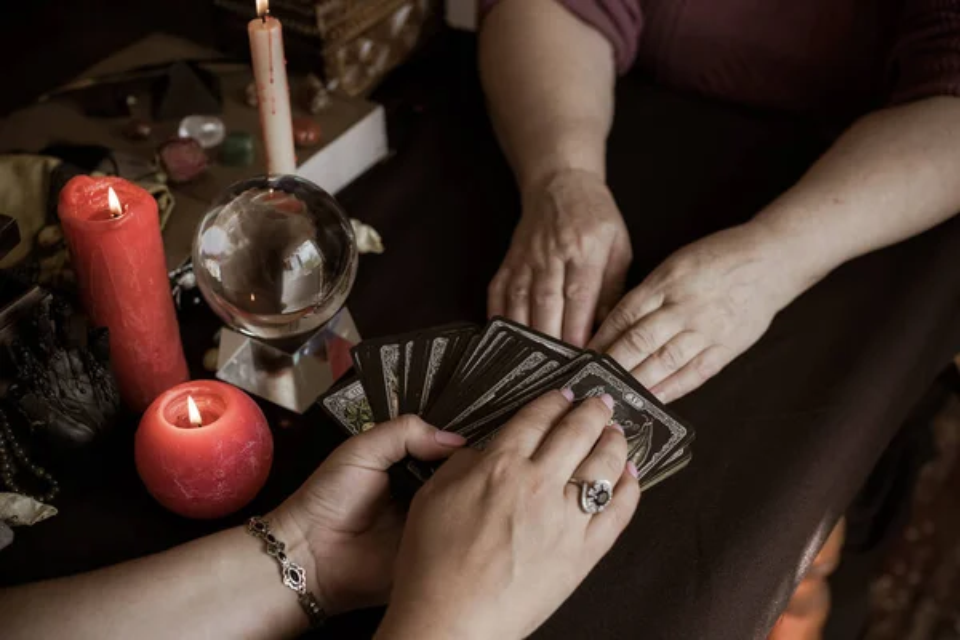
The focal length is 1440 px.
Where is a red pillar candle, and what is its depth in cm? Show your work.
Pixel: (125, 282)
Edge pixels: (95, 178), (157, 394)
Size in the image = sqrt((157 - 95)^2 + (394 - 178)^2) = 225 px
Physical size: about 14.0 cm
Distance from the camera = focal length * physical size / size in the image = 1440 * 14.0 / 225 = 89.6 cm
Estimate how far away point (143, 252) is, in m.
0.89
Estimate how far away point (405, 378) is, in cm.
93.4
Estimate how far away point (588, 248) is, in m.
1.04
